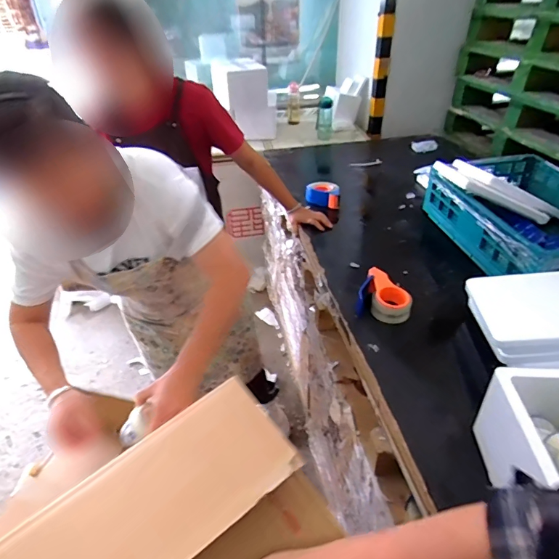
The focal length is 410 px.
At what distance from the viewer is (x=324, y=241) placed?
1397mm

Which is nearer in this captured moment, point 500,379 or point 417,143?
point 500,379

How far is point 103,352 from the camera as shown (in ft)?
6.74

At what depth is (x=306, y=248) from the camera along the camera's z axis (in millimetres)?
1342

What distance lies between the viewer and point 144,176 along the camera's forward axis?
789 mm

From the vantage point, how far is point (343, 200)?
214.4 cm

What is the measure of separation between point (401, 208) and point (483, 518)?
4.212ft

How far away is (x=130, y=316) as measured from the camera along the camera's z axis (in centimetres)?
115.5

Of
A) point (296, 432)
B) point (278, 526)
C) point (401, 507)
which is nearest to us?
point (278, 526)

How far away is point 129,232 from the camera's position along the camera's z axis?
2.724 ft

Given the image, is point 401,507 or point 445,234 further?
point 445,234

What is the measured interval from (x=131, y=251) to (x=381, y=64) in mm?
1783

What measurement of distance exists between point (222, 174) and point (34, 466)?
1.59 m

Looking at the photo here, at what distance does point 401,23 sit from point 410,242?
1803 mm

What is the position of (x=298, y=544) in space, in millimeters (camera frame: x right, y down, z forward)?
(19, 275, 428)

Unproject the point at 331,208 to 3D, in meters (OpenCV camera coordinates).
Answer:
(0.189, -0.258, 1.501)

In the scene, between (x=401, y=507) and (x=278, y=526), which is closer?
(x=278, y=526)

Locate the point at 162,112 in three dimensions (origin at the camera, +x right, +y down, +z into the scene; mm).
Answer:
(-338, -485, 1195)

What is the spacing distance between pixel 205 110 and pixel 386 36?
1233 mm

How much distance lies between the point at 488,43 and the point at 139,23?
1576 millimetres

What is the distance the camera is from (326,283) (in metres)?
1.16

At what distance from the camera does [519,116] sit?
71.29 inches

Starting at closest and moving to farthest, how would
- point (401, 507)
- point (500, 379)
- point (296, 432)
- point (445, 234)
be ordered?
point (500, 379), point (401, 507), point (445, 234), point (296, 432)
